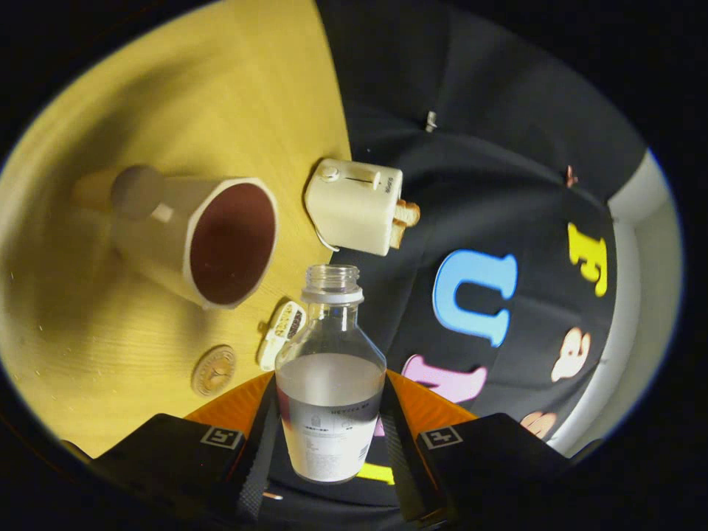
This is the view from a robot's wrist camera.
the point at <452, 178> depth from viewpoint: 0.852 m
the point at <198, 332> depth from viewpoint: 0.208 m
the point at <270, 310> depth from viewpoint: 0.363 m
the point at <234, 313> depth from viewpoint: 0.270 m
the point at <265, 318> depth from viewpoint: 0.349 m
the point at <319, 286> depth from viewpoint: 0.110 m
